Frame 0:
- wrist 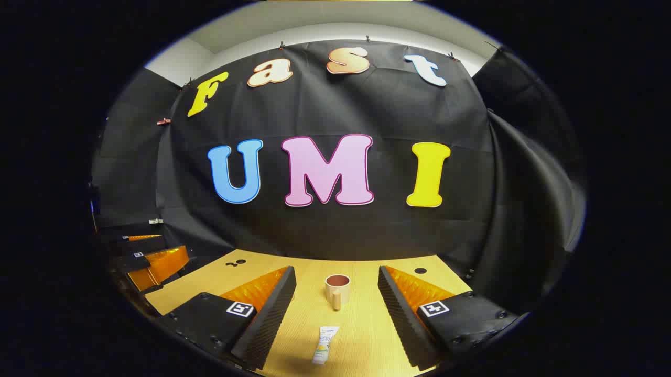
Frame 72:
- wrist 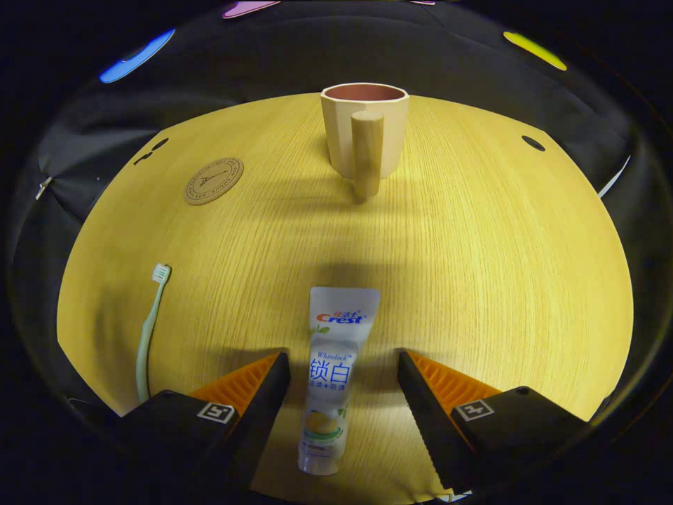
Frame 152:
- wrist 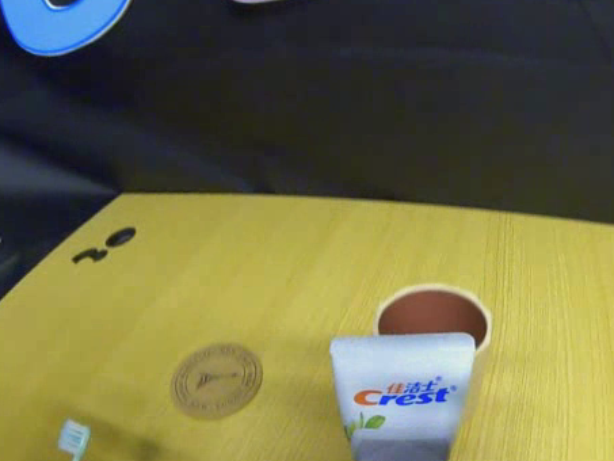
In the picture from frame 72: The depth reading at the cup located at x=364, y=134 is 129 mm.
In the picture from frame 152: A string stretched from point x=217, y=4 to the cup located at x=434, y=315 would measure 425 mm.
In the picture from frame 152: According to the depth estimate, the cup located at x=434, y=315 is 301 mm from the camera.
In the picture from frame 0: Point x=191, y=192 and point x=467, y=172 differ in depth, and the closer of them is point x=467, y=172.
